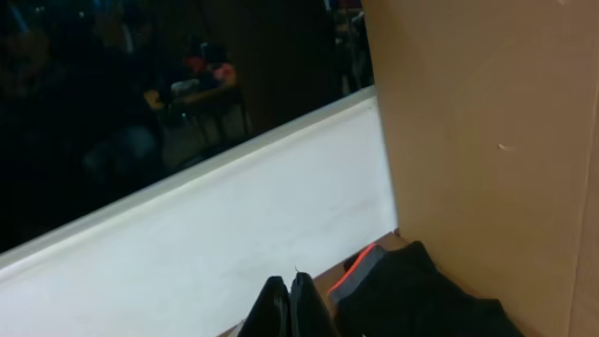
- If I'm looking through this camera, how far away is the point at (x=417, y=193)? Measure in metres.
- About 0.824 m.
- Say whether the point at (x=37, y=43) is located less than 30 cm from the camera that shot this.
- No.
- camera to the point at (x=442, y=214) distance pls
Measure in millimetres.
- About 773 mm.
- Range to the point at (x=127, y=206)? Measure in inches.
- About 26.2 in.
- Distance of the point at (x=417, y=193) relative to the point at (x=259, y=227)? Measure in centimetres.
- About 34.8 cm.
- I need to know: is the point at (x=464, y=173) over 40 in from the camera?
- No.
